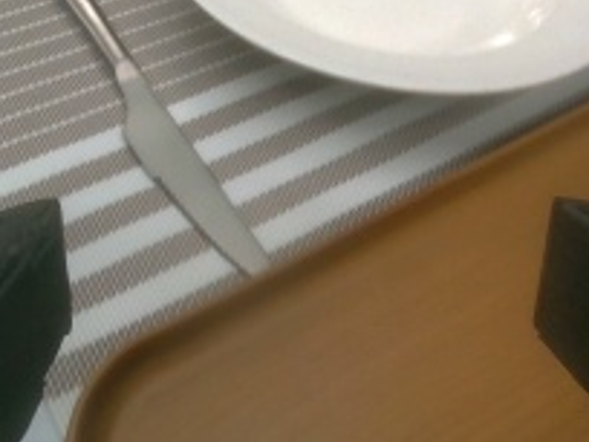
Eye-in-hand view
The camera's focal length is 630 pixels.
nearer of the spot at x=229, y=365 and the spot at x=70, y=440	the spot at x=70, y=440
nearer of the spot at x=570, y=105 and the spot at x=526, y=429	the spot at x=526, y=429
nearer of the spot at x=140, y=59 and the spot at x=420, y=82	the spot at x=420, y=82
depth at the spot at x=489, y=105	27.2 centimetres
